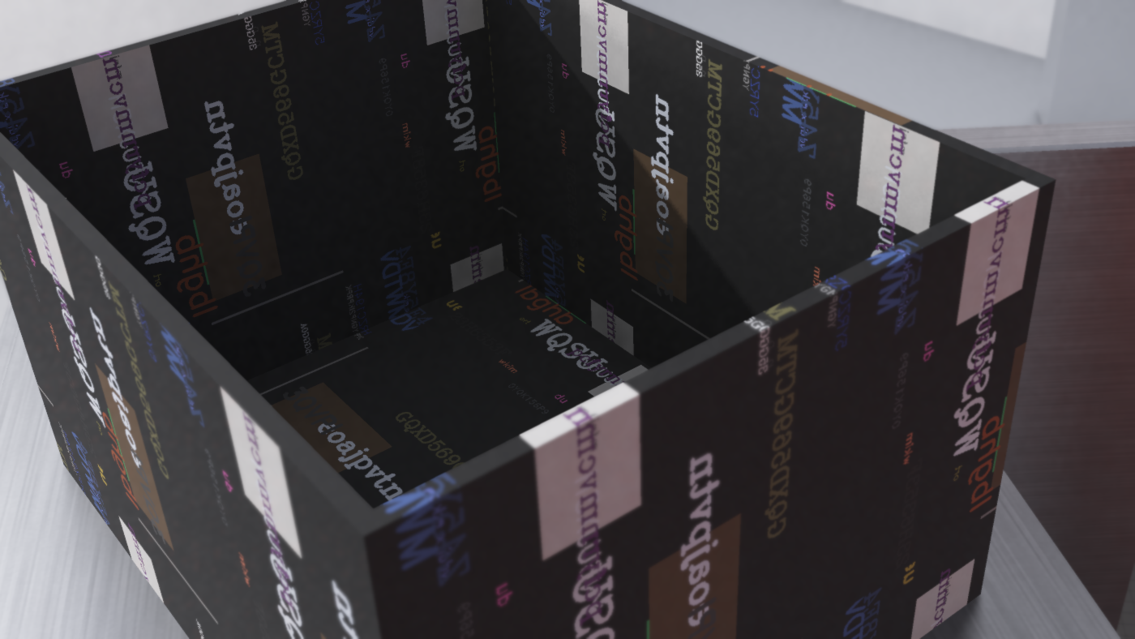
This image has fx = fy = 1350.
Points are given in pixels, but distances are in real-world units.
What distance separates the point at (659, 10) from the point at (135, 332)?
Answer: Somewhere around 147.3 inches.
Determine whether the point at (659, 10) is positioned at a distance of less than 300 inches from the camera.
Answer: yes
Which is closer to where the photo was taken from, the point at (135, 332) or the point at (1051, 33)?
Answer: Looks like the point at (135, 332).
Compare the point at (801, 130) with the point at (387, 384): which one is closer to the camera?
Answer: The nearer one is the point at (801, 130).
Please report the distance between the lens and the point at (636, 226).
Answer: Roughly 9.8 inches.
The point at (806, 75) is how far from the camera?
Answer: Approximately 133.2 inches.
